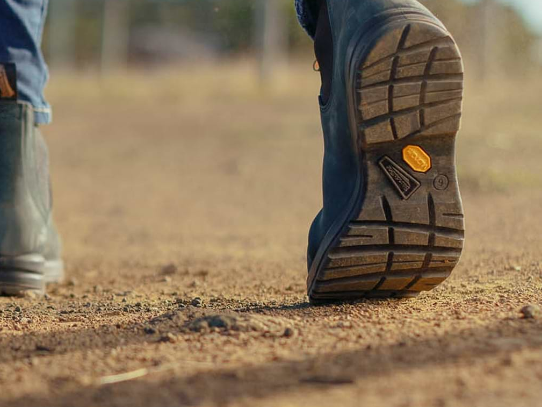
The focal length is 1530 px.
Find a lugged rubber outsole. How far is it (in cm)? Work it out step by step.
Position in the image: (400, 169)
Edge pixels: (377, 297), (422, 16)
Span in the image = sqrt((422 - 377)^2 + (297 - 16)^2) = 285 px
Physical span ≈ 22.8 cm
Distance = focal length * physical span / span in the image = 1530 * 22.8 / 285 = 122.4 cm
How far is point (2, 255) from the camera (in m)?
1.474
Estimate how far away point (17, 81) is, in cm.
151.8
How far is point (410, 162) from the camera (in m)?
1.231
